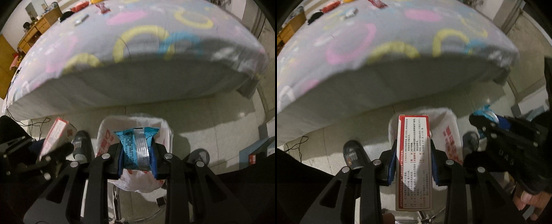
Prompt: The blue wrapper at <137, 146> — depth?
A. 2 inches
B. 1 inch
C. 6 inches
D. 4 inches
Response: D

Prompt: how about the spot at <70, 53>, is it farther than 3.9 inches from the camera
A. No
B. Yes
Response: B

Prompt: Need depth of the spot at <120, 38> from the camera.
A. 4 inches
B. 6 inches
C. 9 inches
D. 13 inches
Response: B

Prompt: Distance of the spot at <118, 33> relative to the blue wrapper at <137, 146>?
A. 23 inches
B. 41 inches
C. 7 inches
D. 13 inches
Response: C

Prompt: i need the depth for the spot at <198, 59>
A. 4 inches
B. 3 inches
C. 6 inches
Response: C

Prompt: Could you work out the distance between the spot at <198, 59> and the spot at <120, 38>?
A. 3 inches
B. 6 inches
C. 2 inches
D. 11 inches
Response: B

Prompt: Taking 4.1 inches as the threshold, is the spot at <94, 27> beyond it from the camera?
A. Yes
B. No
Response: A

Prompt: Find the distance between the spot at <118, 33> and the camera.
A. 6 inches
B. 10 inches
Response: A

